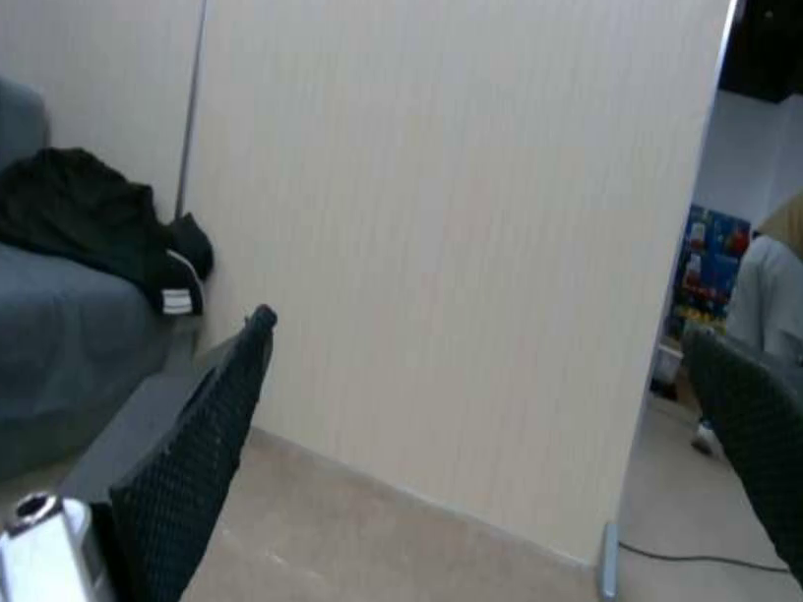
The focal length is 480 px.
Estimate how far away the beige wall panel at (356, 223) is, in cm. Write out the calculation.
True size ≈ 124.4 cm
Edges: (189, 194), (668, 277)
Apparent size = √((668 - 189)² + (277 - 194)²) = 486 px
Distance from the camera = focal length × true size / apparent size = 480 × 124.4 / 486 = 122.9 cm
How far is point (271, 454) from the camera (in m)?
1.247
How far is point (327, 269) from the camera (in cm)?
125.9
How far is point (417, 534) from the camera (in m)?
1.128
